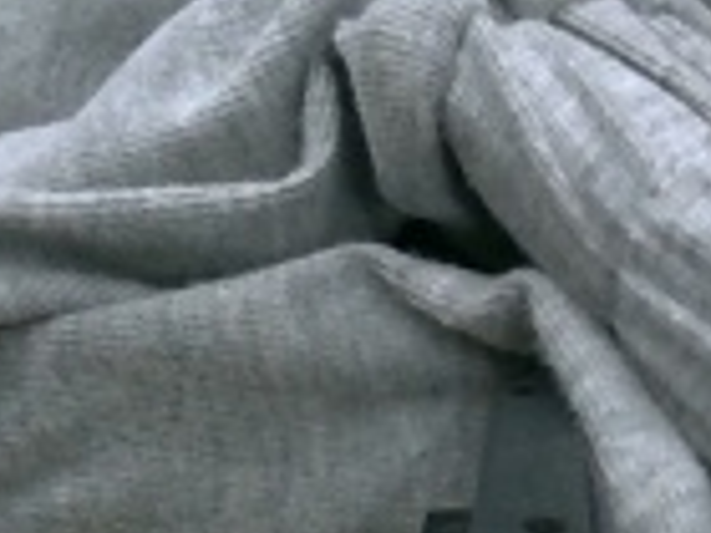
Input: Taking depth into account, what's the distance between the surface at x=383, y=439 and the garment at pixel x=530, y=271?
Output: 22 mm
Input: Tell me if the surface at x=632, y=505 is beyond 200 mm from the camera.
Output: nope
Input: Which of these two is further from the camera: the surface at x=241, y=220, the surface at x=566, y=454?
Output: the surface at x=241, y=220
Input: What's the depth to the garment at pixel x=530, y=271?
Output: 104 mm
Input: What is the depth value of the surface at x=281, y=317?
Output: 106 mm
